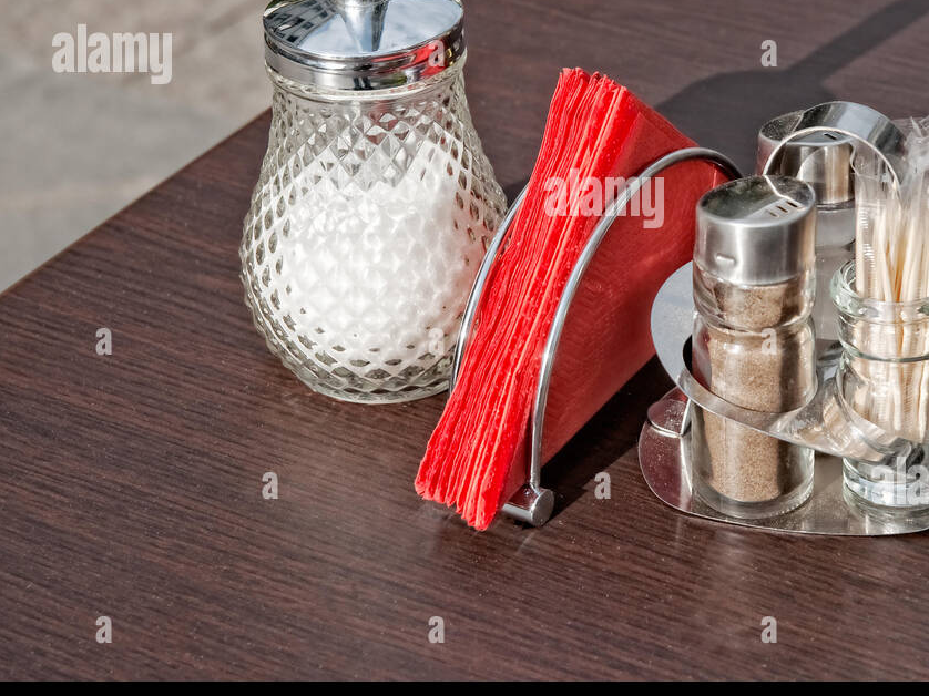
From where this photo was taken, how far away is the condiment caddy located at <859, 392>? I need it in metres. Approx. 0.721 m
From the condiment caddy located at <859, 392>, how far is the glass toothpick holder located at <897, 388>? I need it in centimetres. Approx. 1.0 cm
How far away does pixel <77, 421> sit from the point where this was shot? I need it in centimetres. Approx. 79.0 cm
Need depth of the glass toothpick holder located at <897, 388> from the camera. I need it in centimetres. Approx. 72.0 cm
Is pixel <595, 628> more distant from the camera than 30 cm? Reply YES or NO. YES
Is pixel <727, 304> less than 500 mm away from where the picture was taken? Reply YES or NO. NO
